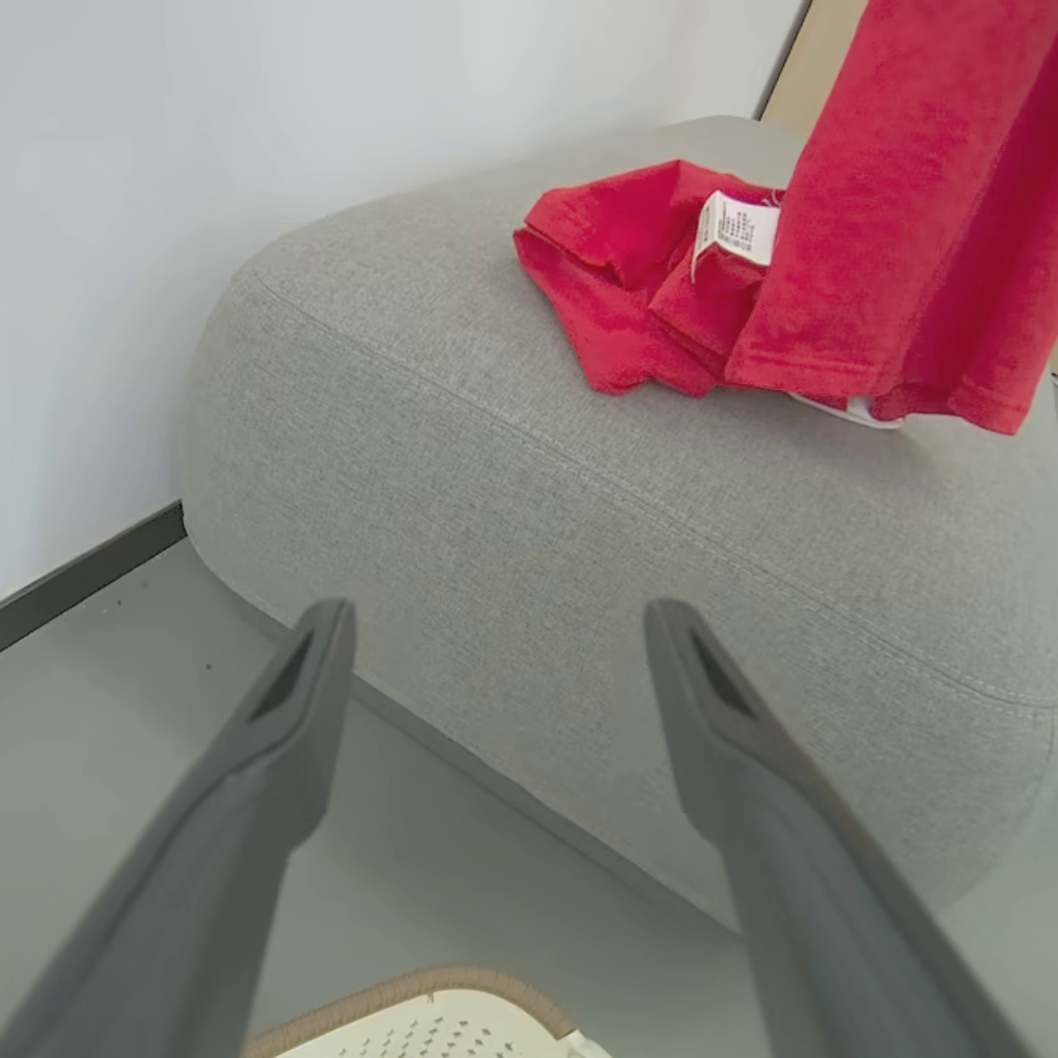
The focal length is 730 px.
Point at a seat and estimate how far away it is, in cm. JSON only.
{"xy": [607, 525], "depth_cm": 35.0}
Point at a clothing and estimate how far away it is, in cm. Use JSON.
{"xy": [906, 224], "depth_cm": 30.0}
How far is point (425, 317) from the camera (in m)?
0.39
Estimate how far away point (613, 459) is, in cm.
35.3
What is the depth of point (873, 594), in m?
0.33
